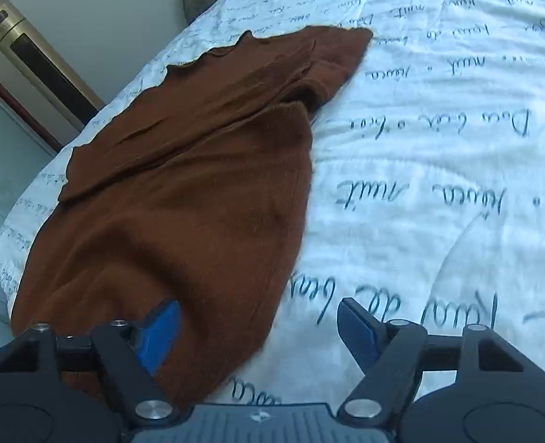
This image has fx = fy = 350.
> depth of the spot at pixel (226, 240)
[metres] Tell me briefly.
The spot at pixel (226, 240) appears at a camera distance of 0.239m.
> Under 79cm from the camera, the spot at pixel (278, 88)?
Yes.
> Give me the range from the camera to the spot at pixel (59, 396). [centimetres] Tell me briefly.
The camera is separated from the spot at pixel (59, 396) by 5.3cm.
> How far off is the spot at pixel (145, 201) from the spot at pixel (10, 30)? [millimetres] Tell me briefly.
The distance of the spot at pixel (10, 30) from the spot at pixel (145, 201) is about 1004mm.
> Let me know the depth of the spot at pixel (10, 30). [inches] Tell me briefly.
From where the picture was taken, the spot at pixel (10, 30) is about 30.0in away.
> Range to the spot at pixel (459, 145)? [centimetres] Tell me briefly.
From where the picture was taken, the spot at pixel (459, 145) is about 19.4cm away.
